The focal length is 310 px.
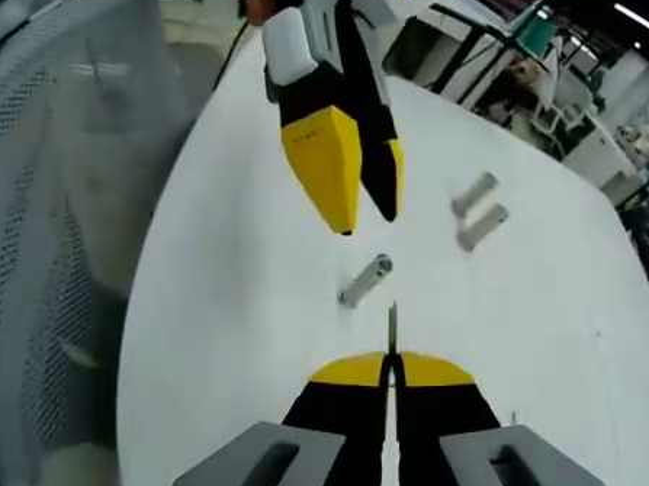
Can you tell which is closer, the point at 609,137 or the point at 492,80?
the point at 492,80

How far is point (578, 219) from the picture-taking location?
19.56 inches

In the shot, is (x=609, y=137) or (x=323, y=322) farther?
(x=609, y=137)

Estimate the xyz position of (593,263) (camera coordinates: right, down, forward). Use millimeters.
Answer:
(512, 53, 429)

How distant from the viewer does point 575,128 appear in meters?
2.472

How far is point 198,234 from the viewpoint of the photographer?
225 mm

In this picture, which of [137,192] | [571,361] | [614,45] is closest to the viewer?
[137,192]

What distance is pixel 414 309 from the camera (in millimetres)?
254

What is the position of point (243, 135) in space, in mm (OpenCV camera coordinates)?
(-86, -106, 292)

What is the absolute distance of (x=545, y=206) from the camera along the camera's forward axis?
0.453 m

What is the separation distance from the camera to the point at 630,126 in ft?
9.152

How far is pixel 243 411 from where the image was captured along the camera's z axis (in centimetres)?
17.2

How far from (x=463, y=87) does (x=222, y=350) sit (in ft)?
6.933

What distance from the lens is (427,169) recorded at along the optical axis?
1.216ft

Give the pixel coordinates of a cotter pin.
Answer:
[394,325]

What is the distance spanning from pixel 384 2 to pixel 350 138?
0.094 m

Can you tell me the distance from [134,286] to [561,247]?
568 mm

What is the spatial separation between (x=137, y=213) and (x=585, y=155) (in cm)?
366.7
